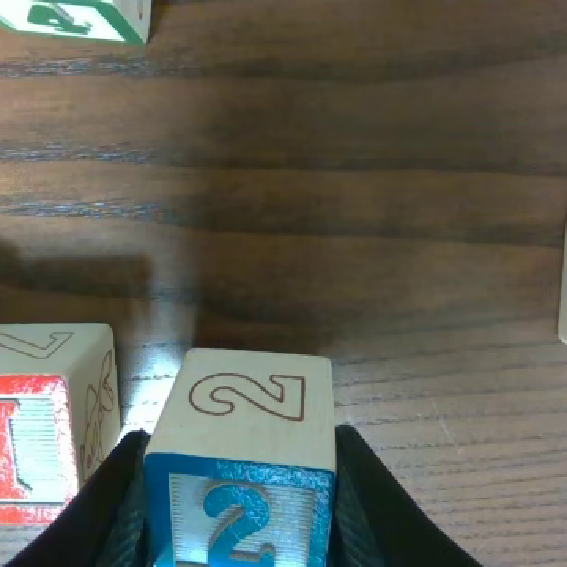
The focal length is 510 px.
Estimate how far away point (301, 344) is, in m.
0.12
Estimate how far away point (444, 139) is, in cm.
10.7
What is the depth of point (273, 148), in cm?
10.9
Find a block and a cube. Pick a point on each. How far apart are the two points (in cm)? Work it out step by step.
Block: pixel (240, 462), depth: about 7.5 cm
Cube: pixel (11, 399), depth: about 9.0 cm
Difference across the image: about 4.0 cm
Depth difference = 9.0 - 7.5 = 1.5 cm
Distance = sqrt(difference across the image^2 + depth difference^2) = sqrt(4.0^2 + 1.5^2) = 4.3 cm
